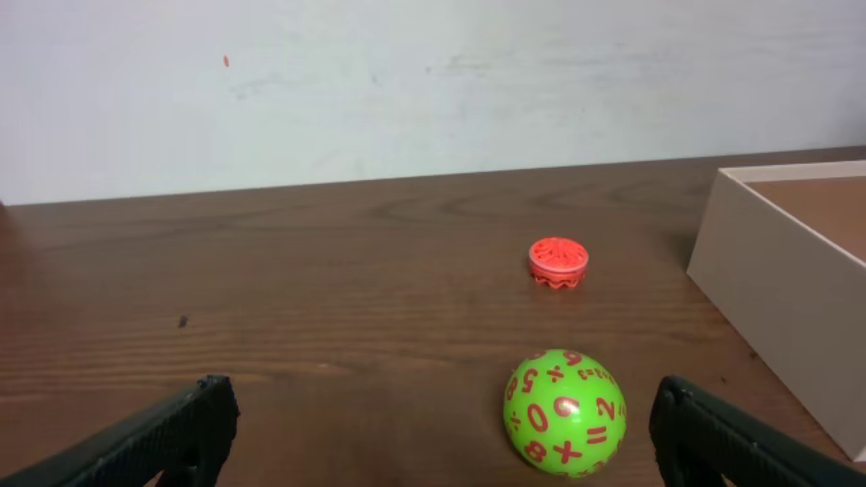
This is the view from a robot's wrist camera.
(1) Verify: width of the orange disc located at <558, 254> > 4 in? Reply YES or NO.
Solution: NO
